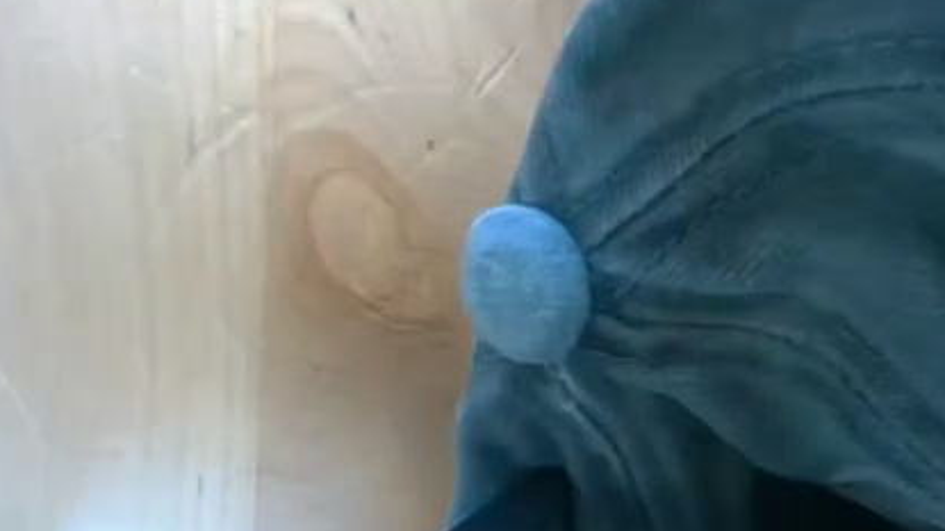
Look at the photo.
Starting at the grey hat in the picture, which direction, right or left, leads horizontally to the round top button at column 524, row 270?
(1) left (2) right

(1)

Would a hand coming straight in from the right edge of the frame pass the round top button at column 524, row 270's horizontal position before reaching the grey hat's?
(1) yes (2) no

(2)

